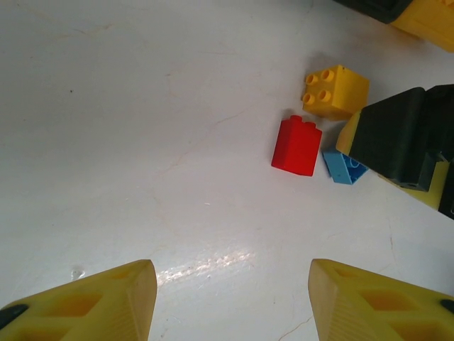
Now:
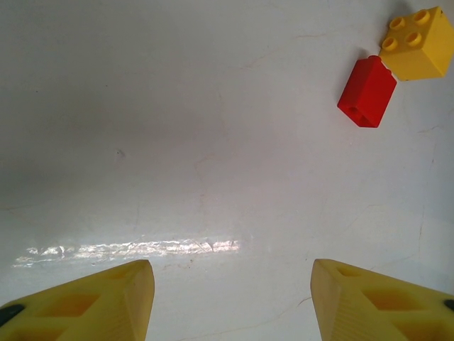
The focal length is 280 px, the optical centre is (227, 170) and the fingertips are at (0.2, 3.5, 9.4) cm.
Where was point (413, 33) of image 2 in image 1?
[323, 90]
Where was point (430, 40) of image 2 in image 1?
[338, 95]
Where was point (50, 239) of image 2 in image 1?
out of view
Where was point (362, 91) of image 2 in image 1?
[287, 153]
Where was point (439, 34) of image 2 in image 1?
[345, 86]
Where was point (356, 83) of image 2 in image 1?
[283, 144]
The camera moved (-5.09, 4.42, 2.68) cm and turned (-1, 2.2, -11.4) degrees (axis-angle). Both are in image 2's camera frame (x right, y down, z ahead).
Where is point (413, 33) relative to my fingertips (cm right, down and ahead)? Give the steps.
In image 1: (323, 90)
Lens distortion: small
Without the rotation = (323, 90) rotated by (1, -2.2, 11.4) degrees = (326, 105)
Disparity in x = 326 - 413 = -87 px
Pixels from centre = 326 - 227 = 99 px
Depth = (focal length * move right - pixels from centre * move ahead) / disparity = (280 * (-5.09) - 99 * 2.68) / (-87) = (-1425.2 - 265.32) / (-87) = -1690.52 / (-87) = 19.4 cm
Right of the camera ≈ 13.1 cm
Down from the camera ≈ -9.7 cm
From the fingertips = (right, down, depth) - fingertips = (13.1, -9.7, 19.4) - (0.2, 3.5, 9.4) = (12.9, -13.2, 10.0) cm
Is that point where the fingertips would close? no
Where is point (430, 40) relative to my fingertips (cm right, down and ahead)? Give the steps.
In image 1: (338, 95)
Lens distortion: small
Without the rotation = (338, 95) rotated by (1, -2.2, 11.4) degrees = (339, 113)
Disparity in x = 339 - 430 = -91 px
Pixels from centre = 339 - 227 = 112 px
Depth = (focal length * move right - pixels from centre * move ahead) / disparity = (280 * (-5.09) - 112 * 2.68) / (-91) = (-1425.2 - 300.16) / (-91) = -1725.36 / (-91) = 19.0 cm
Right of the camera ≈ 14.0 cm
Down from the camera ≈ -8.9 cm
From the fingertips = (right, down, depth) - fingertips = (14.0, -8.9, 19.0) - (0.2, 3.5, 9.4) = (13.8, -12.4, 9.6) cm
Is that point where the fingertips would close? no
